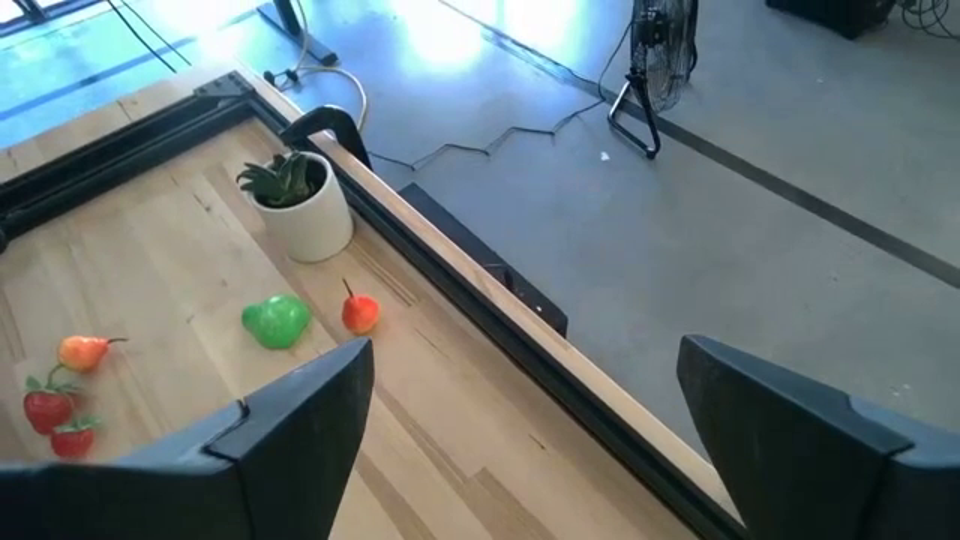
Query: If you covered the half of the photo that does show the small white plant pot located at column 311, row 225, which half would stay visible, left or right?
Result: Right
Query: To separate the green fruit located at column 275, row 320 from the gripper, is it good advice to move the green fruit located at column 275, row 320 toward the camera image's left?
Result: Yes
